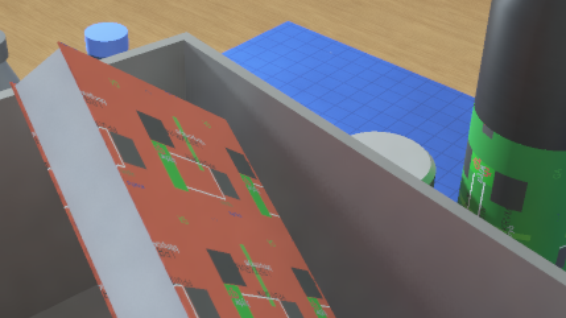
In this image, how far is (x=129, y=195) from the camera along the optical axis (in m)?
0.378

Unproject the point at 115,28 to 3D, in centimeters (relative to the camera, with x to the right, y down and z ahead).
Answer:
(-12.1, -9.5, 66.6)

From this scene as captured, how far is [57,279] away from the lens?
0.616 meters

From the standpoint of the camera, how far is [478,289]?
1.485 feet

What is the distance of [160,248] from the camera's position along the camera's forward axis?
0.365 metres

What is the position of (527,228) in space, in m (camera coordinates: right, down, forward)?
(0.154, 0.044, 0.557)

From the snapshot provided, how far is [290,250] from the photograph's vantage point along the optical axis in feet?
1.593

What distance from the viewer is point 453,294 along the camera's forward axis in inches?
18.49

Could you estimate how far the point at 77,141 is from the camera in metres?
0.397

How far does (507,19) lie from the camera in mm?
500

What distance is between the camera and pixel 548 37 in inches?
19.06
